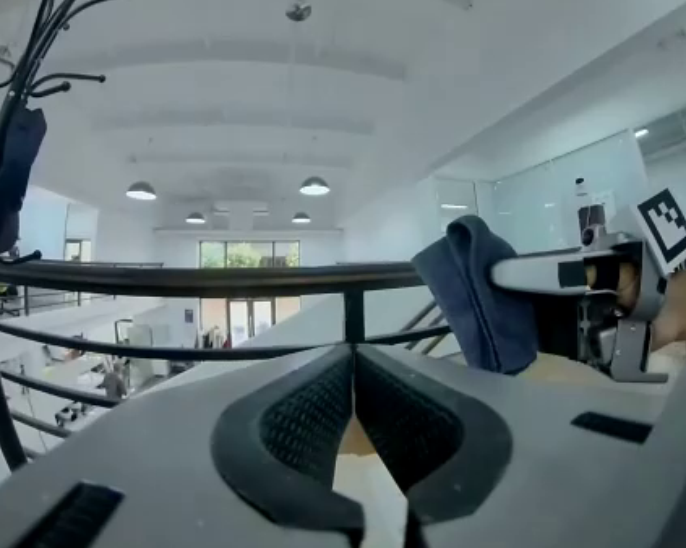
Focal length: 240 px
closest between point column 456, row 23 and point column 349, row 106 = point column 456, row 23
the black railing at column 154, row 278 distance from viewpoint = 0.58 m
the black railing at column 154, row 278 ↔ point column 295, row 221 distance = 6.68 m
measured depth of point column 529, row 93 = 1.67 m
estimated depth of point column 137, row 125 = 3.59 m
closer: point column 531, row 218 or point column 295, row 221 = point column 531, row 218
